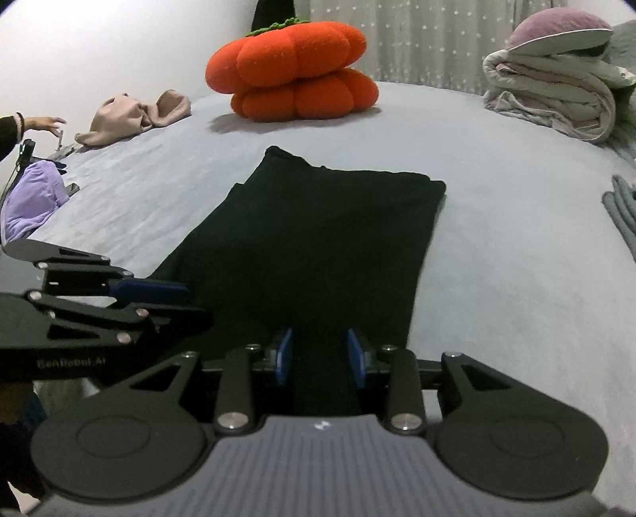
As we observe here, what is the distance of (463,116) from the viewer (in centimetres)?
65.9

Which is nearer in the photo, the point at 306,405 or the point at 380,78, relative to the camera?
the point at 306,405

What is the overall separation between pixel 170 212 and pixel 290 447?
1.030 ft

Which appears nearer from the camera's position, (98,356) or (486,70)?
(98,356)

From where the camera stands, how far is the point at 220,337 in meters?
0.157

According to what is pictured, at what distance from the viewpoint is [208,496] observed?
3.3 cm

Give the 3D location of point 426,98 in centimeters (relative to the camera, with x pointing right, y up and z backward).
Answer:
(38.1, 58.8, -88.4)

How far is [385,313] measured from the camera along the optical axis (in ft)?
0.555

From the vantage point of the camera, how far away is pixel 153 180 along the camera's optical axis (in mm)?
388

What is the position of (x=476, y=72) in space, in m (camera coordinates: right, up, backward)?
(1.238, 1.508, -1.717)

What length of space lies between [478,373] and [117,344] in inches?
5.52

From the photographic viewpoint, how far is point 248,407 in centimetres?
6.0

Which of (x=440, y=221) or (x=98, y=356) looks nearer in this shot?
(x=98, y=356)

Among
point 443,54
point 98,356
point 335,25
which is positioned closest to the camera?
point 98,356

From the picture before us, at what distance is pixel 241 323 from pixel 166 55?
2.193m

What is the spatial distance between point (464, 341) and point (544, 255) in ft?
0.455

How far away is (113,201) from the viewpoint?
0.346 m

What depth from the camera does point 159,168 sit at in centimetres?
42.8

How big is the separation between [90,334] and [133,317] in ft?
0.102

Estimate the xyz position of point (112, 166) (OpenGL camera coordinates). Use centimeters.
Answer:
(-45.0, 21.2, -49.8)

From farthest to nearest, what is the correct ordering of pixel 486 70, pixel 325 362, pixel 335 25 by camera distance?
pixel 486 70
pixel 335 25
pixel 325 362

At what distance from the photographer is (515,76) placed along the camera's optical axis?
2.202 ft

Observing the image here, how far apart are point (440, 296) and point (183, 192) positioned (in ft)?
1.036
